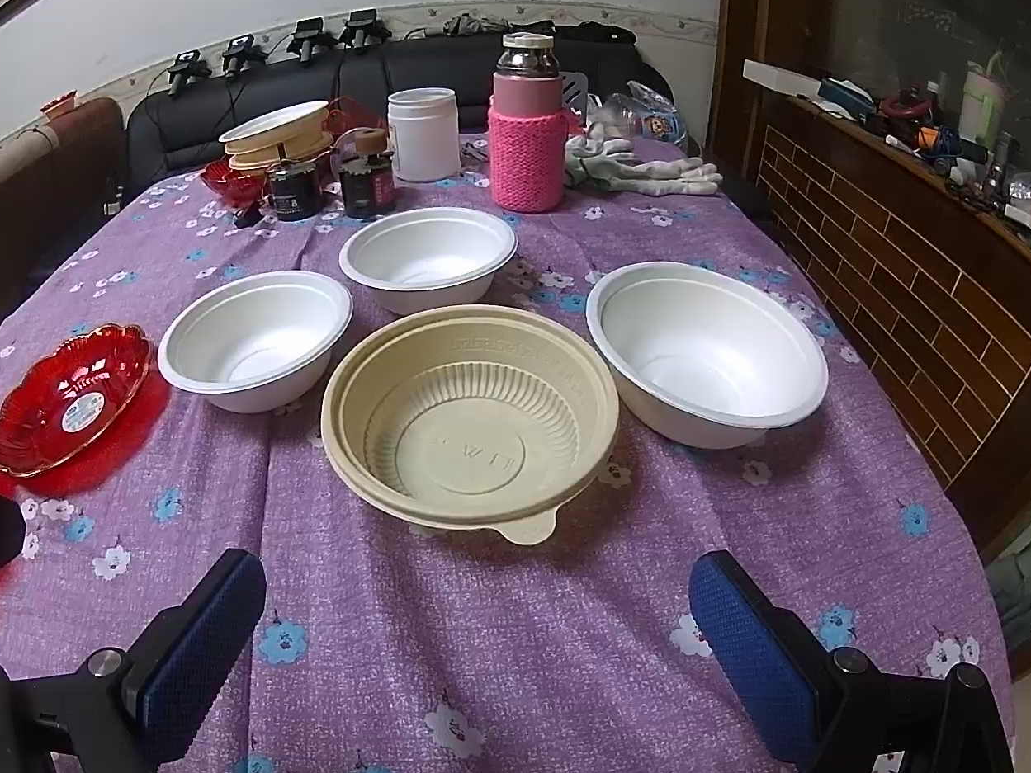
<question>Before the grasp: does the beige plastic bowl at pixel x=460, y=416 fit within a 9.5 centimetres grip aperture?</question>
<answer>no</answer>
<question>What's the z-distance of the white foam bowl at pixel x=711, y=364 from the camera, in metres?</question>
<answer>about 0.323 metres</answer>
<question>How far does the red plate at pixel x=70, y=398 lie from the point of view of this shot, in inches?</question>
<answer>about 12.7 inches</answer>
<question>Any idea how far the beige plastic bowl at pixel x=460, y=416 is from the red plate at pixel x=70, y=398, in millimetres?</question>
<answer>about 328 millimetres</answer>
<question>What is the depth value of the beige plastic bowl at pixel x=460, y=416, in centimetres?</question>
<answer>about 30.0 centimetres</answer>
